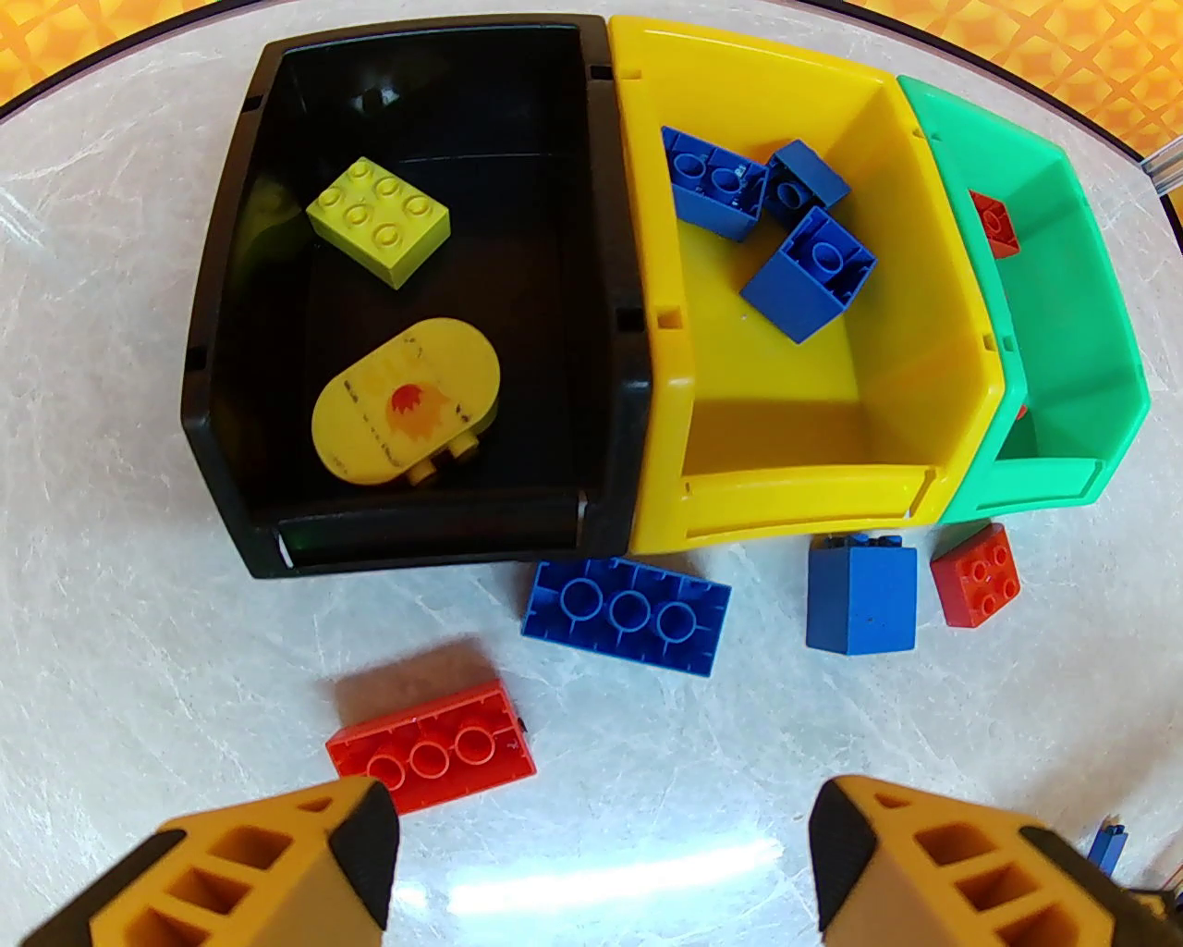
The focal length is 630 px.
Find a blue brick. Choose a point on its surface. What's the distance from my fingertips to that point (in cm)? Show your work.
Where the fingertips would meet: pixel (555, 780), depth ≈ 9.2 cm
Blue brick: pixel (610, 607), depth ≈ 19.6 cm
Forward = object depth − fingertip depth = 19.6 − 9.2 = 10.4 cm
Right of the fingertips ≈ 1.2 cm
Down from the fingertips ≈ -1.0 cm
Distance = √(forward² + right² + down²) = √(10.4² + 1.2² + (-1.0)²) = 10.5 cm
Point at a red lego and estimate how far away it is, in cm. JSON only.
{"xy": [462, 744], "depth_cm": 18.7}
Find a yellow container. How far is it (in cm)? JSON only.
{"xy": [860, 425], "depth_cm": 23.6}
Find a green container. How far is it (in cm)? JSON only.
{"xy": [1069, 356], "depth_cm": 22.6}
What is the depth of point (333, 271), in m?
0.214
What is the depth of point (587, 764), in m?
0.211
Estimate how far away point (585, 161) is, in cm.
16.2
